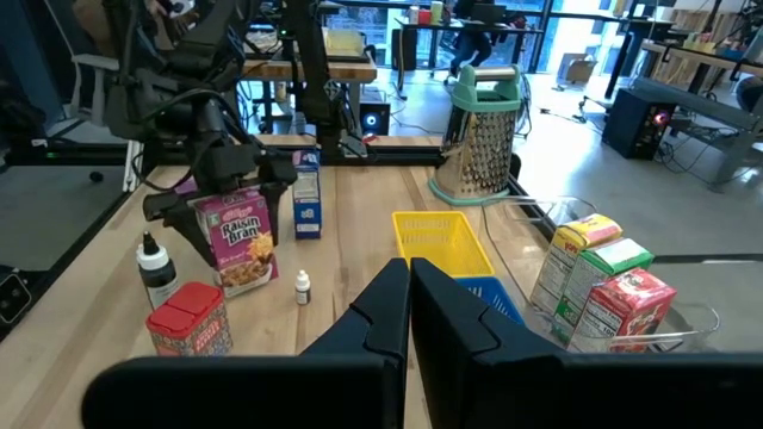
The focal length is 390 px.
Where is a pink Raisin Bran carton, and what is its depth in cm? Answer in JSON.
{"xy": [231, 213], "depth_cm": 45.3}
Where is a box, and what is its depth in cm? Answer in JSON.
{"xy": [626, 309], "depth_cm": 34.2}
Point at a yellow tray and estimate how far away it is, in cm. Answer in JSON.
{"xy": [435, 234], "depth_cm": 60.4}
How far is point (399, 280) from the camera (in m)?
0.089
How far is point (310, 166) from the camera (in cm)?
56.5
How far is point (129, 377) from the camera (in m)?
0.034
